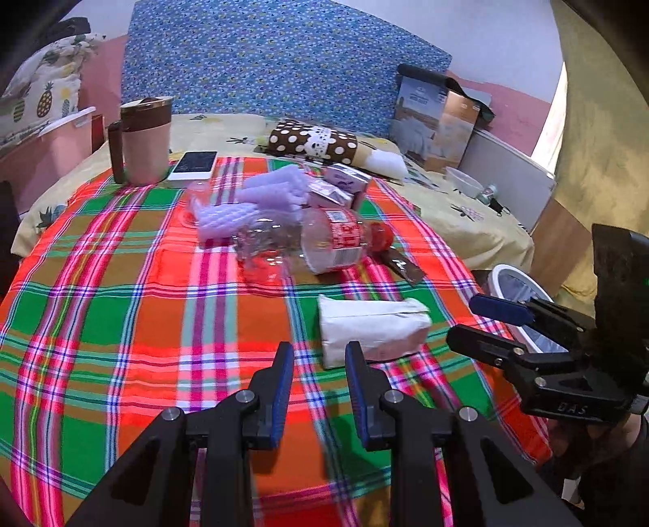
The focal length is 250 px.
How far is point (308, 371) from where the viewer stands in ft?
0.54

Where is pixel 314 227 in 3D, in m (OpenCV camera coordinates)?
(-0.007, -0.050, 0.213)

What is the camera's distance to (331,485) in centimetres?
10.8

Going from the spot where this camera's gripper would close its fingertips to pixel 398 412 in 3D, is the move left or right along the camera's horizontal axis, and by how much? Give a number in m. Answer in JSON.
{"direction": "right", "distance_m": 0.024}

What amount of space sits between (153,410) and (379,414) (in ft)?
0.43

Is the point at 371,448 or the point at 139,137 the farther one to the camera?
the point at 139,137

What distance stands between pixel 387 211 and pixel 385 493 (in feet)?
1.18

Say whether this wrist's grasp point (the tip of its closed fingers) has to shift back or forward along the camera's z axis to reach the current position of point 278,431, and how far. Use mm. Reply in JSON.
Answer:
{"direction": "back", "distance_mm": 59}

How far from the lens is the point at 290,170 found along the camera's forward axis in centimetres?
20.5

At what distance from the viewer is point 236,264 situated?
21.7 centimetres

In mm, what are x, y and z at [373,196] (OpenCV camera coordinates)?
(88, -151, 402)

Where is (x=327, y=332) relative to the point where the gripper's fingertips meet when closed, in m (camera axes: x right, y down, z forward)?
(0.004, -0.003, 0.034)

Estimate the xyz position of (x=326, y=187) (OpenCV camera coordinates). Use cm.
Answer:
(0.5, -10.8, 26.2)

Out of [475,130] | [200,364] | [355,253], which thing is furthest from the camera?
[475,130]

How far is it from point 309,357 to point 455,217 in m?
0.76

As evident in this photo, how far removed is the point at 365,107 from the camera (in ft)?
3.94

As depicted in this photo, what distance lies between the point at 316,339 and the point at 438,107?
1.30 m

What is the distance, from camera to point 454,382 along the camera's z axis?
177mm

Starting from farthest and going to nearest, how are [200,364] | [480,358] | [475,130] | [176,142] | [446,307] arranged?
1. [475,130]
2. [176,142]
3. [446,307]
4. [200,364]
5. [480,358]

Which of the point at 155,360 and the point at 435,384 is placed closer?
the point at 155,360

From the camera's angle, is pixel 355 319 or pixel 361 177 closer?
pixel 355 319

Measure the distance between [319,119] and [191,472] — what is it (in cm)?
153.1

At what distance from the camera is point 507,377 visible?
0.10 meters

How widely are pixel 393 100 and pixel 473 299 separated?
1.56 meters

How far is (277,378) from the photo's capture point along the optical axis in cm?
8.9

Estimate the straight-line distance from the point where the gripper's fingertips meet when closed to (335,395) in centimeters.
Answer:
4.5

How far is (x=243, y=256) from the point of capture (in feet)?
0.69
